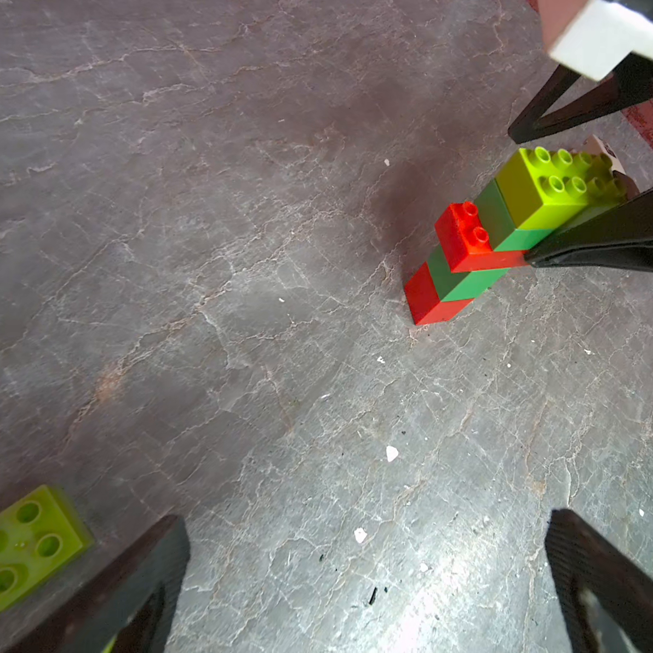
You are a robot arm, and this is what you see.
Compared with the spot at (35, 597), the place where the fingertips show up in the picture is higher.
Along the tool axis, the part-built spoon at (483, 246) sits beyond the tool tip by 13.7 cm.
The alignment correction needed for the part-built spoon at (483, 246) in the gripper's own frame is 6.4 cm right and 3.1 cm up.
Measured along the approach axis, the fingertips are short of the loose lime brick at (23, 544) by 3.4 cm.
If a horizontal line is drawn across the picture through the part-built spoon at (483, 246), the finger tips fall below it.
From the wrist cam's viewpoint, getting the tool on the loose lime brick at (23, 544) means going down.
